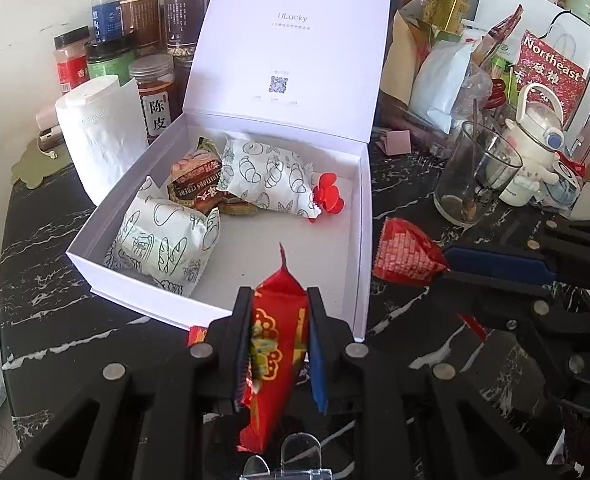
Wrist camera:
Operator: closer one? point (252, 337) / the red clip seen at (328, 199)
Robot: Looking at point (252, 337) and the red clip seen at (328, 199), the camera sits closer to point (252, 337).
Operator: how much farther is the paper roll seen at (100, 133) compared to the red printed snack packet seen at (406, 250)
Robot: Taking the red printed snack packet seen at (406, 250) as the reference, the paper roll seen at (100, 133) is farther away by 97mm.
Operator: camera to point (501, 140) distance pls
Robot: Point (501, 140) appears at a camera distance of 279mm.
